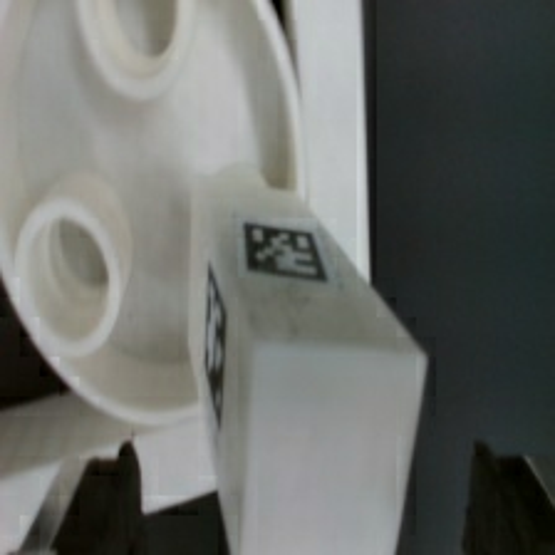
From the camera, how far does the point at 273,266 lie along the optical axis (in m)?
0.097

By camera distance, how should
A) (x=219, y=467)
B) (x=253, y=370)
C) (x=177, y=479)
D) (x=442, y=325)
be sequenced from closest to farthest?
(x=253, y=370)
(x=219, y=467)
(x=177, y=479)
(x=442, y=325)

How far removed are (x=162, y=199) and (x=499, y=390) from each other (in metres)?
0.171

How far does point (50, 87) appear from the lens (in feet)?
0.444

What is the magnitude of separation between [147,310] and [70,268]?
0.097 feet

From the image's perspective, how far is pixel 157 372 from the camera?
159mm

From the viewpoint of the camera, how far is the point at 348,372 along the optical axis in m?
0.079

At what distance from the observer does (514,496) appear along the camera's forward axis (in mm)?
70

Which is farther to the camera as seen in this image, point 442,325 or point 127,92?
point 442,325

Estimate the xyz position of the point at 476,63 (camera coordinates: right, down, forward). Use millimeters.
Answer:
(81, -49, 162)

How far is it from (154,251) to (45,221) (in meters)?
0.038

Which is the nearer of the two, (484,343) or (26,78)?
(26,78)

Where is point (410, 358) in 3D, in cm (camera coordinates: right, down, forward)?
(2.6, 1.0, 8.1)

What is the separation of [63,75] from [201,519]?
12.7 centimetres

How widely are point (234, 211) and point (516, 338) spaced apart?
6.06 inches

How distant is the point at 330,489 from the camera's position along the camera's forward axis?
0.085 meters

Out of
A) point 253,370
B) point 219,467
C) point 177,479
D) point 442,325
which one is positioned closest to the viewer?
point 253,370

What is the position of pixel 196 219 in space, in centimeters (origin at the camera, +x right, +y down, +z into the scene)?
(-2.8, -1.0, 13.0)

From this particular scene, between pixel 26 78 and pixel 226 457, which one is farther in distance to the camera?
pixel 26 78

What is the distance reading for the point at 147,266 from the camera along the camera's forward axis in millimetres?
157

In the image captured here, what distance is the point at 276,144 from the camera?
14.5 centimetres

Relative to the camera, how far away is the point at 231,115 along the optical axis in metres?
0.148

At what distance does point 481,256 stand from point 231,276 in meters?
0.138
